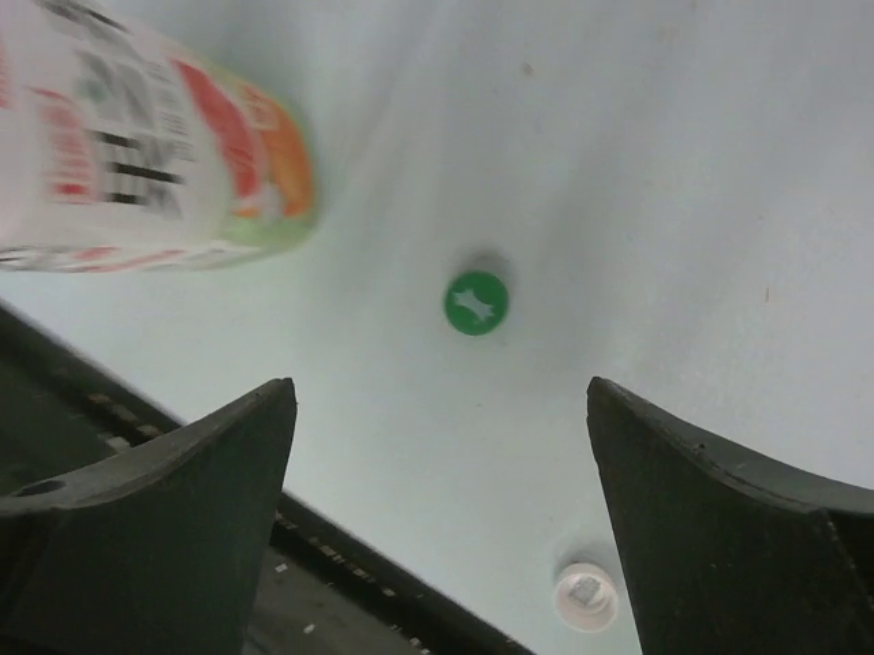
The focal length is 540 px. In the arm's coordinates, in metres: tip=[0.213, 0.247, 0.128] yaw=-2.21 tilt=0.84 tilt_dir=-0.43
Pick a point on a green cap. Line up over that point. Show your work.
Green cap: at (478, 299)
Where the gripper would land: (497, 349)
Error right in the picture ≈ -0.007 m
Error up in the picture ≈ 0.025 m
Picture right, in the arm's axes = (cos(yaw), sin(yaw)) = (cos(-2.21), sin(-2.21)) = (-0.597, -0.803)
Picture up, in the arm's axes = (-sin(yaw), cos(yaw)) = (0.803, -0.597)
Move = error right × picture right + error up × picture up = -0.007 × (-0.597, -0.803) + 0.025 × (0.803, -0.597) = (0.024, -0.009) m
Target = tip + move = (0.213, 0.247) + (0.024, -0.009) = (0.237, 0.238) m
Distance to move = √(0.024² + (-0.009)²) = 0.026 m
Lined up already (within 0.02 m)? 0.026 ≥ 0.02, so no
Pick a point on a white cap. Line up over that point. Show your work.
White cap: at (587, 597)
Where the gripper would land: (497, 349)
Error right in the picture ≈ 0.043 m
Error up in the picture ≈ -0.124 m
Picture right, in the arm's axes = (cos(yaw), sin(yaw)) = (cos(-2.21), sin(-2.21)) = (-0.597, -0.803)
Picture up, in the arm's axes = (-sin(yaw), cos(yaw)) = (0.803, -0.597)
Move = error right × picture right + error up × picture up = 0.043 × (-0.597, -0.803) + (-0.124) × (0.803, -0.597) = (-0.125, 0.039) m
Target = tip + move = (0.213, 0.247) + (-0.125, 0.039) = (0.088, 0.286) m
Distance to move = √((-0.125)² + 0.039²) = 0.131 m
Lined up already (within 0.02 m)? 0.131 ≥ 0.02, so no
